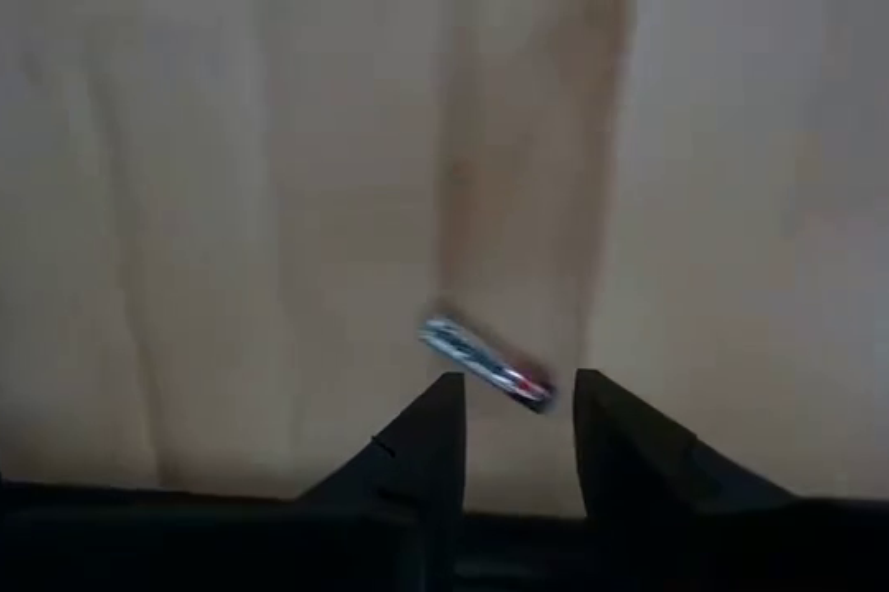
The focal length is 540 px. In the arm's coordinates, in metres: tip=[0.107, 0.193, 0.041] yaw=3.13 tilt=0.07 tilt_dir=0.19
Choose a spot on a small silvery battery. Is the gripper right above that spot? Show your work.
Small silvery battery: pixel (486, 362)
Where the gripper would land: (505, 297)
Offset right in the image ≈ -0.005 m
Offset up in the image ≈ -0.020 m
Image right, in the arm's axes = (cos(yaw), sin(yaw)) = (cos(3.13), sin(3.13)) = (-1.000, 0.012)
Image up, in the arm's axes = (-sin(yaw), cos(yaw)) = (-0.012, -1.000)
Move = offset right × image right + offset up × image up = -0.005 × (-1.000, 0.012) + (-0.020) × (-0.012, -1.000) = (0.005, 0.020) m
Target = tip + move = (0.107, 0.193) + (0.005, 0.020) = (0.112, 0.213) m
Length of the move = √(0.005² + 0.020²) = 0.021 m
Lined up (within 0.02 m)? 0.021 ≥ 0.02, so no
